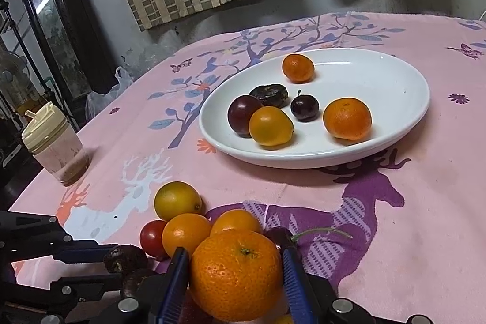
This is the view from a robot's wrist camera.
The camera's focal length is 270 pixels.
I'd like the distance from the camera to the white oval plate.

~275 millimeters

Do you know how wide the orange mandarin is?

~40 millimeters

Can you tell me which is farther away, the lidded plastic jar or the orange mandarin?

the lidded plastic jar

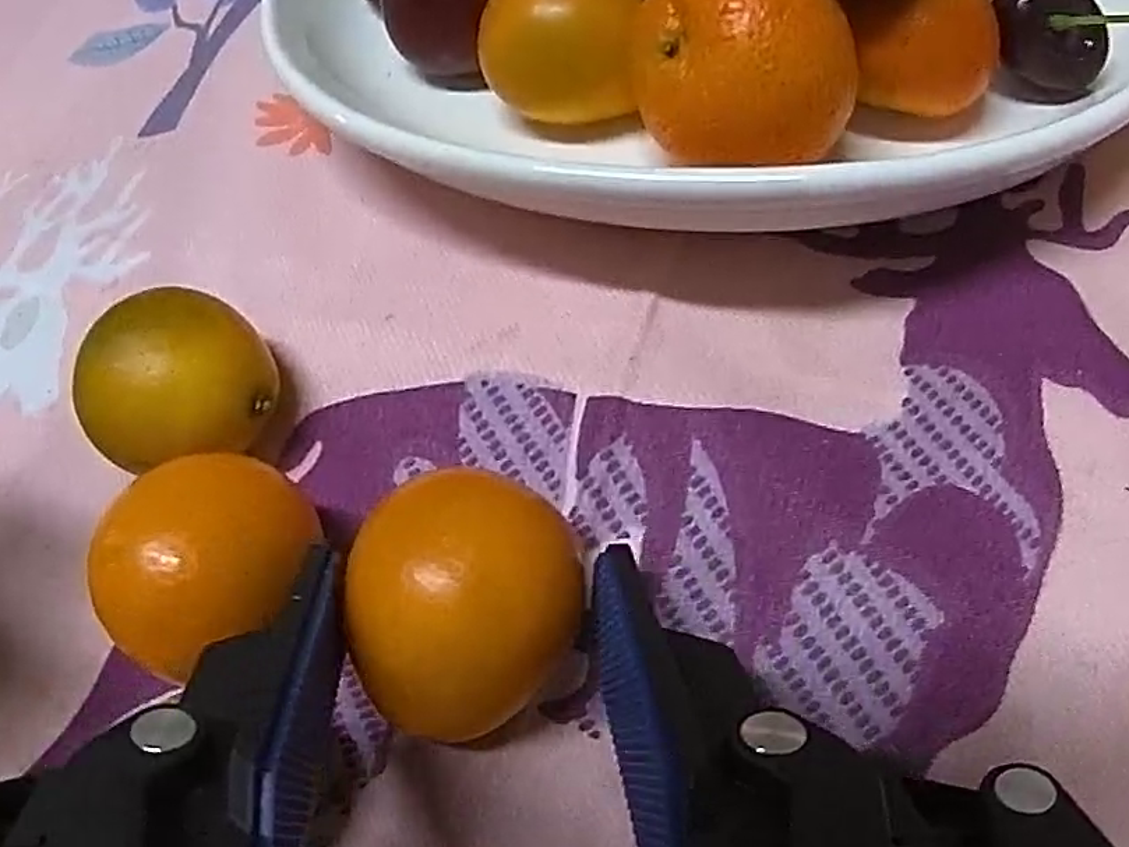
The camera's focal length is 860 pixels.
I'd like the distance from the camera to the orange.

~106 millimeters

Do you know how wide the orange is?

~33 millimeters

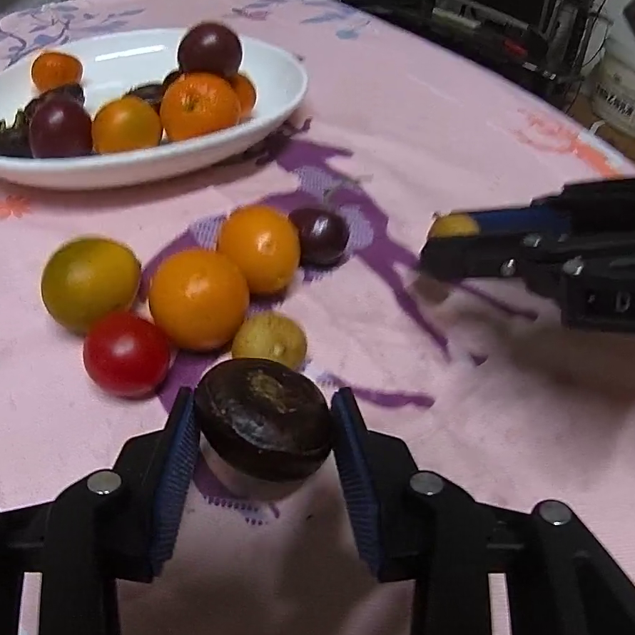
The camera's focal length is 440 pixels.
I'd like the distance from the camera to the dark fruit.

~104 millimeters

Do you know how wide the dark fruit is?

~34 millimeters

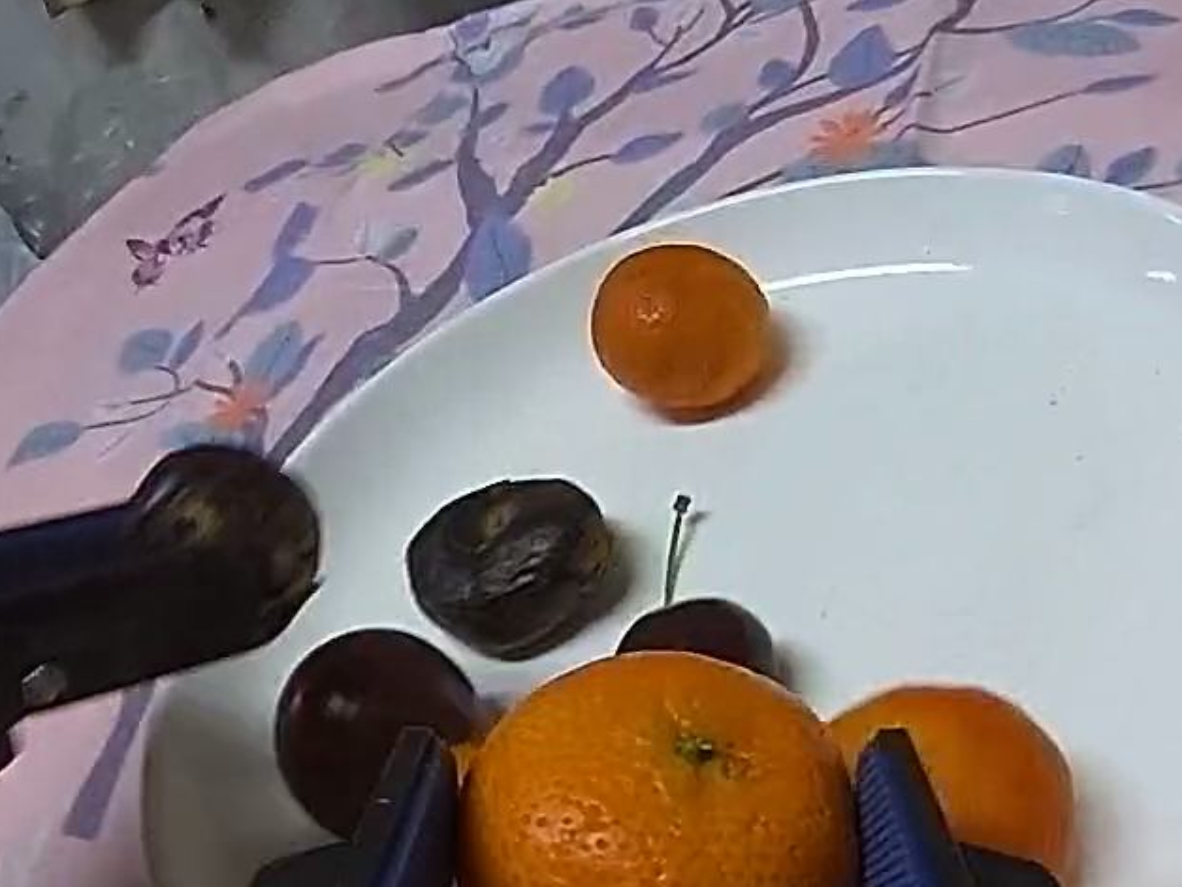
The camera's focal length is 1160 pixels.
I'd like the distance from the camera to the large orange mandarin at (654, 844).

~108 millimeters

